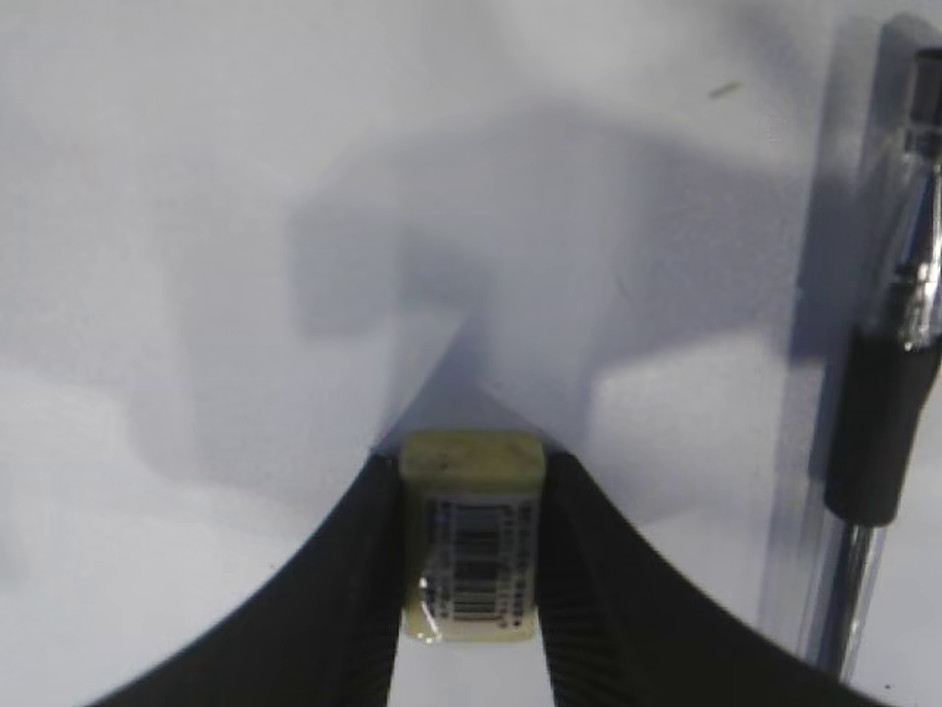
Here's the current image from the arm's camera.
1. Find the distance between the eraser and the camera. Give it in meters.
0.109 m
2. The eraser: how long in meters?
0.034 m
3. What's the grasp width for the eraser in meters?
0.020 m
